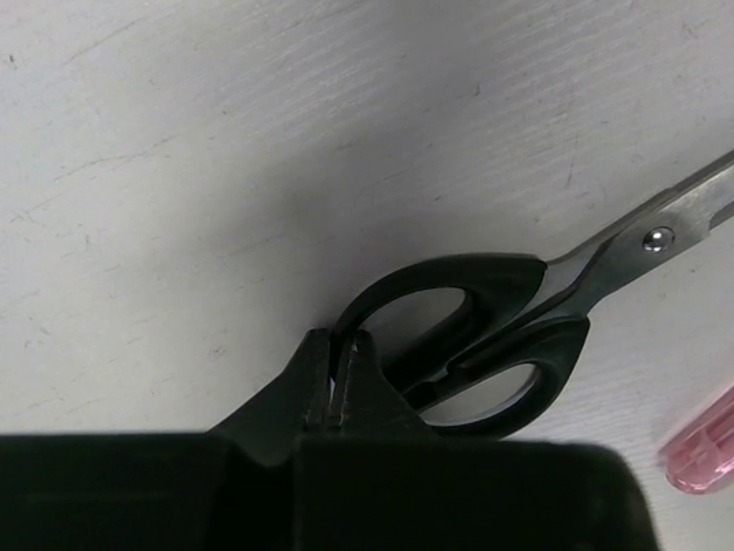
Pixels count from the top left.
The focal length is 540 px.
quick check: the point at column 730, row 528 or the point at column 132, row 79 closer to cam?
The point at column 132, row 79.

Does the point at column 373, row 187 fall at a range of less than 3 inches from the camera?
No.

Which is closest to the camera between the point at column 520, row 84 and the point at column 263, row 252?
The point at column 520, row 84.

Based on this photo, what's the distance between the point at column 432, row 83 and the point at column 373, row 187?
Around 1.0 inches.

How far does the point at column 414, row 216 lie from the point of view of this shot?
Around 5.1 inches.

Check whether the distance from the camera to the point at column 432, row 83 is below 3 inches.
No.

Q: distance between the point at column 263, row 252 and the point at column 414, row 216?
Around 1.5 inches.

